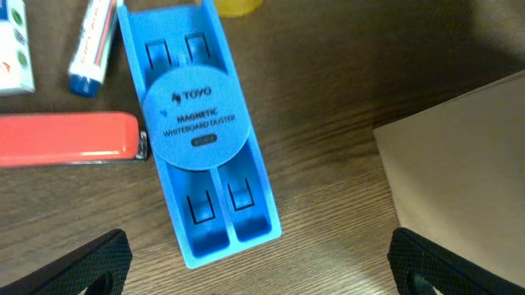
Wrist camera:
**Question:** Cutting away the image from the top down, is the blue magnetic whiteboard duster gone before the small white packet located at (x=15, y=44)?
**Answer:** no

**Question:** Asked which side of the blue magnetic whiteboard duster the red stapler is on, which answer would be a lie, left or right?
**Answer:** right

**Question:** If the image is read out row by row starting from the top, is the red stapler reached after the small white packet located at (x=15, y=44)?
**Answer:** yes

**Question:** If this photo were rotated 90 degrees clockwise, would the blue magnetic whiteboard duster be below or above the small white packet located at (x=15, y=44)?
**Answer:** below

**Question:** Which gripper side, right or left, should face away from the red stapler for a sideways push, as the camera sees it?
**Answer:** right

